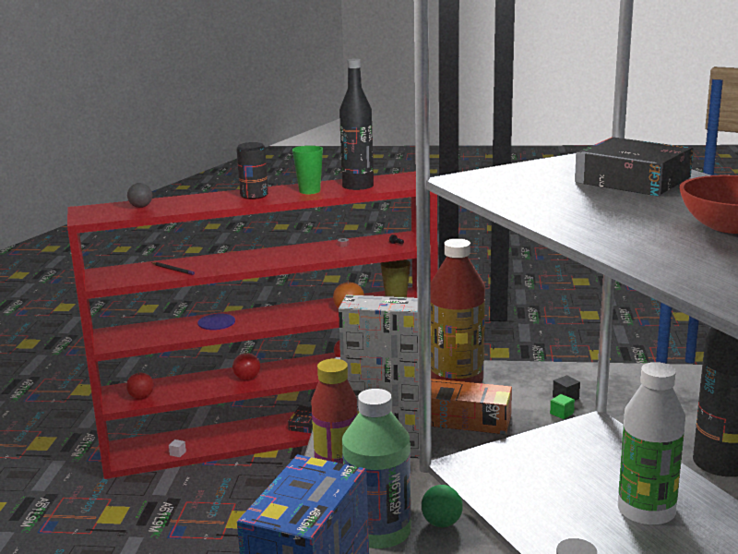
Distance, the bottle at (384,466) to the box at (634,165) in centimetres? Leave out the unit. 34.4
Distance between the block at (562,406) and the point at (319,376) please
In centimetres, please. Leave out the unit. 30.7
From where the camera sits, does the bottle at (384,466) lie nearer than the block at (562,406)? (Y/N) Y
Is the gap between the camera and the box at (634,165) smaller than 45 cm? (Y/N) N
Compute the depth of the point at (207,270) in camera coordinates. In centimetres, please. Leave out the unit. 232.4
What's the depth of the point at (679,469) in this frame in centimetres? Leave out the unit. 91.9
